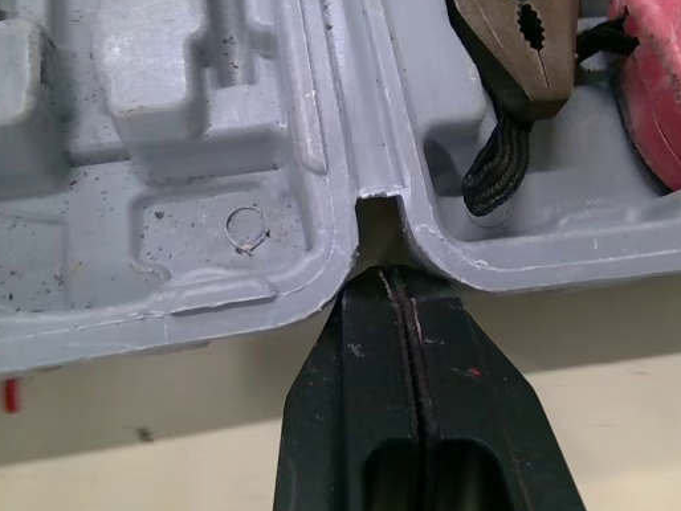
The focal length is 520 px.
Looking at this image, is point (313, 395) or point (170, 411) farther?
point (170, 411)

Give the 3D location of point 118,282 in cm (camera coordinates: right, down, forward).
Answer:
(-4.2, 0.5, 9.9)

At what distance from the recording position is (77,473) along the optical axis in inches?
3.65

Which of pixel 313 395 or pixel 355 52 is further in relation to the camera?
pixel 355 52

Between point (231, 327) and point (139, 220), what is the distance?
0.128 ft

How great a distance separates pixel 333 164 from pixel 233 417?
48 millimetres

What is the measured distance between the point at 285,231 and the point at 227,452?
0.04 meters

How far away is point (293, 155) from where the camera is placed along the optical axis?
0.298 ft

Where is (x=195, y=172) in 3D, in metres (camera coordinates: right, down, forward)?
(-0.029, -0.017, 0.103)

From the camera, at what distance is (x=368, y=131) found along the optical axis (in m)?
0.09

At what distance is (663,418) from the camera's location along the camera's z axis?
0.323ft

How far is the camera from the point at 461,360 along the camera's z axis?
67mm

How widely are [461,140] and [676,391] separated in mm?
64

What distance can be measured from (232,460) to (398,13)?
0.283 feet

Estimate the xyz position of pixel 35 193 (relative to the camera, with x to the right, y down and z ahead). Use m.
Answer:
(-0.060, -0.012, 0.102)

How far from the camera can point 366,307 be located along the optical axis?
0.255 feet

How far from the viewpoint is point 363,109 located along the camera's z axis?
0.290 feet

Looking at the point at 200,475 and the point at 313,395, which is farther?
the point at 200,475

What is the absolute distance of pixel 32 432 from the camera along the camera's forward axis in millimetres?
94

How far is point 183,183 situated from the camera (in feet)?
0.34

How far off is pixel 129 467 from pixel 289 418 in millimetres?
46
